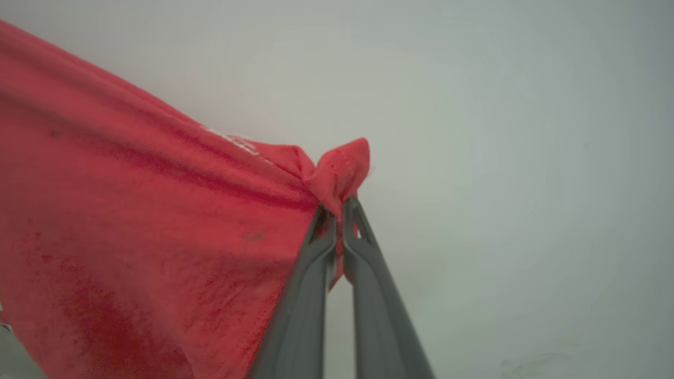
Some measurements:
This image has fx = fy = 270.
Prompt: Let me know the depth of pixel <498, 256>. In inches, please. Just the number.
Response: 10.4

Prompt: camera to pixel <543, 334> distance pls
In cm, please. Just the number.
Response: 30.5

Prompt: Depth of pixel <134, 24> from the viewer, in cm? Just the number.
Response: 19.3

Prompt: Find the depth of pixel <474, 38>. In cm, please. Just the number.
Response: 21.4

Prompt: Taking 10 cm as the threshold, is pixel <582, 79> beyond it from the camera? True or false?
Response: True.

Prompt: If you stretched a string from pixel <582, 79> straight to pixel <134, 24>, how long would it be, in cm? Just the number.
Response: 36.9

